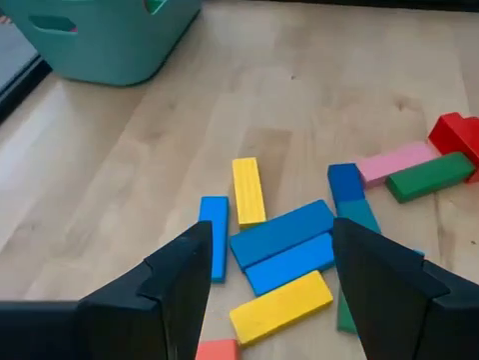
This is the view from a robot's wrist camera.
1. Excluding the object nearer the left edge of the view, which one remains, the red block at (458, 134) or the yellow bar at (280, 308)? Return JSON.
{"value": "the red block"}
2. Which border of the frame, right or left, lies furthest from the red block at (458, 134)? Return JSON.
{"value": "left"}
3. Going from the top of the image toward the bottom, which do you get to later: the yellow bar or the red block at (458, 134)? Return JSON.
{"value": "the yellow bar"}
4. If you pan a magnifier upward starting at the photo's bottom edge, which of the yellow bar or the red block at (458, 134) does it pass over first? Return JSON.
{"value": "the yellow bar"}
